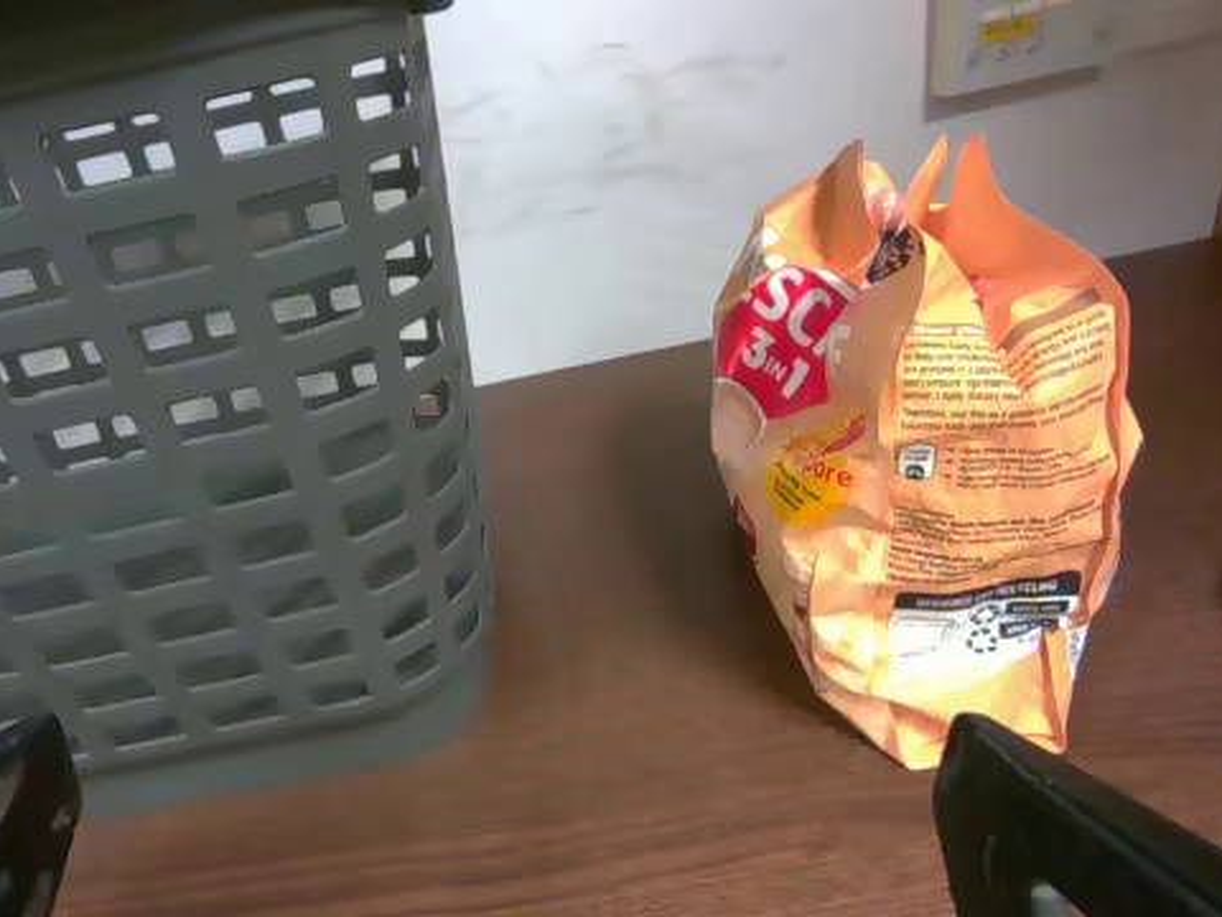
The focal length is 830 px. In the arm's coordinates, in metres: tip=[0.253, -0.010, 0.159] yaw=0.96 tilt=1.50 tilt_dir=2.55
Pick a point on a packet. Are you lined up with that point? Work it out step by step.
Packet: at (925, 431)
Spot straight below the gripper: below the image
Offset right in the image: about 0.109 m
Offset up in the image: about 0.146 m
Image right, in the arm's axes = (cos(yaw), sin(yaw)) = (cos(0.96), sin(0.96)) = (0.574, 0.819)
Image up, in the arm's axes = (-sin(yaw), cos(yaw)) = (-0.819, 0.574)
Move = offset right * image right + offset up * image up = 0.109 * (0.574, 0.819) + 0.146 * (-0.819, 0.574) = (-0.057, 0.173) m
Target = tip + move = (0.253, -0.010) + (-0.057, 0.173) = (0.196, 0.163) m
Distance to move = sqrt((-0.057)^2 + 0.173^2) = 0.182 m
Lined up (within 0.02 m)? 0.182 >= 0.02, so no
